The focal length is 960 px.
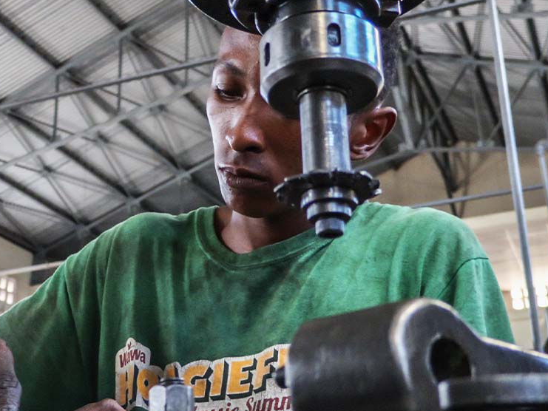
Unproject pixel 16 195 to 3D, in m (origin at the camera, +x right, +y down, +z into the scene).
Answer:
(-3.46, -0.14, 12.72)

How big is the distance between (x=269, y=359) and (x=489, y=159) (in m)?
13.4

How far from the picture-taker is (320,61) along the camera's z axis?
20.7 inches

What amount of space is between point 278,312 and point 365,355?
0.64 metres

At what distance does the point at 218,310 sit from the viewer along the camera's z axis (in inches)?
42.8

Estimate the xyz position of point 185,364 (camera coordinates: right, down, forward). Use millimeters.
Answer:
(-98, 177, 1062)

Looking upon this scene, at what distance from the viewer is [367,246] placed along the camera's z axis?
3.59 feet

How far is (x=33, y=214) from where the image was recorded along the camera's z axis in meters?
13.2

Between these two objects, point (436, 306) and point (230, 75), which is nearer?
point (436, 306)

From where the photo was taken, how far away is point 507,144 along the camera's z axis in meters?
1.35

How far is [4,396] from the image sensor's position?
79 centimetres

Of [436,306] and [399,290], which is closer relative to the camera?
[436,306]

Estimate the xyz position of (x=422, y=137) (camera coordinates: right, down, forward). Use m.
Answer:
(1.97, -0.91, 12.94)

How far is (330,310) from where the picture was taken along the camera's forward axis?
1.04 metres

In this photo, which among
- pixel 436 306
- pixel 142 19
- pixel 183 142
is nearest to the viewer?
pixel 436 306

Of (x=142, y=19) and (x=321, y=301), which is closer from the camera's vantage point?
(x=321, y=301)

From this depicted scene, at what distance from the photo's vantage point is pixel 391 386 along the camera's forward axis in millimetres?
399

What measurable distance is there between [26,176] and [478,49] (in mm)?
5894

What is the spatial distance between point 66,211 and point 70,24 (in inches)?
147

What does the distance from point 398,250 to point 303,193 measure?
0.55 metres

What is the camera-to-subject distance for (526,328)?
1247 centimetres

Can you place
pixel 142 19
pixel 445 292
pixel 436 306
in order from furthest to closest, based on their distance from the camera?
pixel 142 19 > pixel 445 292 > pixel 436 306

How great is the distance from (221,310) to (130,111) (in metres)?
9.68
